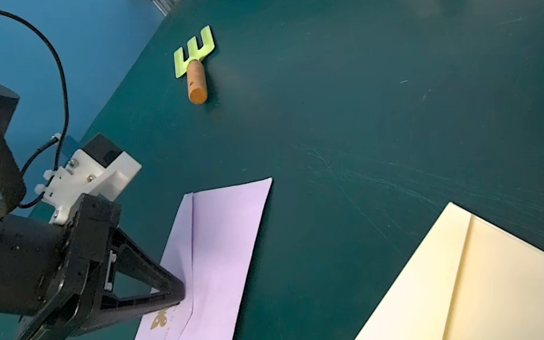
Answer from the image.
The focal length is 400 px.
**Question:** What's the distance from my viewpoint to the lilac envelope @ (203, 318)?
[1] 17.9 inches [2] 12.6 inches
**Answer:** [2] 12.6 inches

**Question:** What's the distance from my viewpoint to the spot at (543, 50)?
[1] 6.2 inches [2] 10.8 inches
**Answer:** [2] 10.8 inches

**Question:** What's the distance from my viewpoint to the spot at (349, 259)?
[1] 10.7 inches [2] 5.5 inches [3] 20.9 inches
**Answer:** [1] 10.7 inches

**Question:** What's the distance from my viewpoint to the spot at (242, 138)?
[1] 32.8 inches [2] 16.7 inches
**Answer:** [2] 16.7 inches

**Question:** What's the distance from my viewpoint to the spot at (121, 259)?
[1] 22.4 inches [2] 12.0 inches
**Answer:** [2] 12.0 inches

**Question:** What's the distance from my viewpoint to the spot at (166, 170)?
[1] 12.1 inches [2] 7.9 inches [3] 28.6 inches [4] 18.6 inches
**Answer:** [4] 18.6 inches

